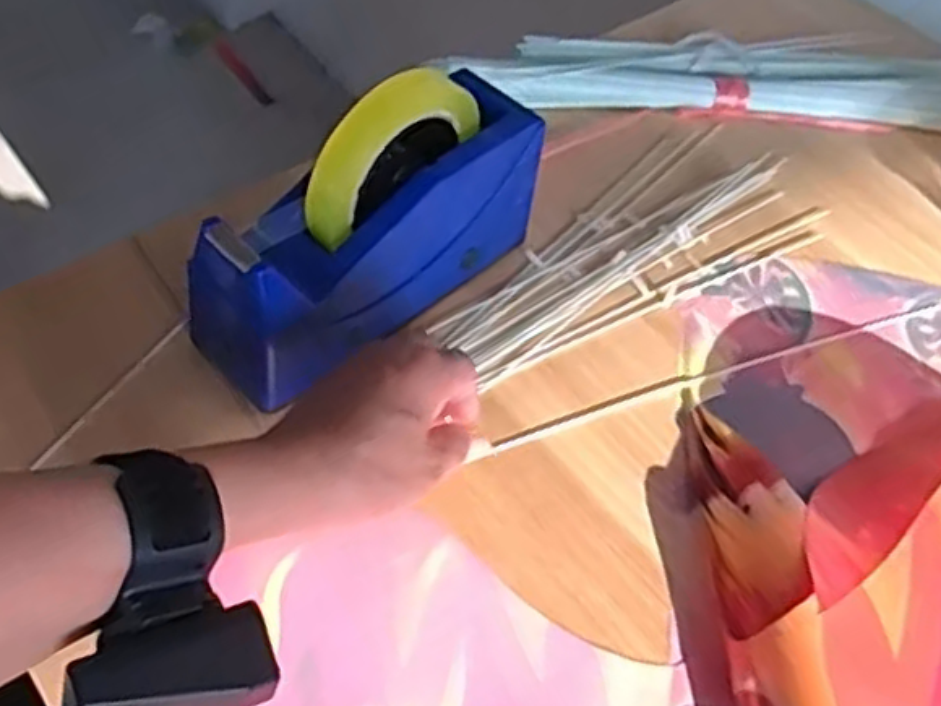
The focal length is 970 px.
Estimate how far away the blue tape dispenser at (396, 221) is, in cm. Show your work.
Endpoints: (199, 353), (531, 111)
Actual size ≈ 21.6 cm
Size in pixels = √((531 - 199)² + (353 - 111)²) = 411 px
Distance = focal length · actual size / size in pixels = 970 · 21.6 / 411 = 51.0 cm
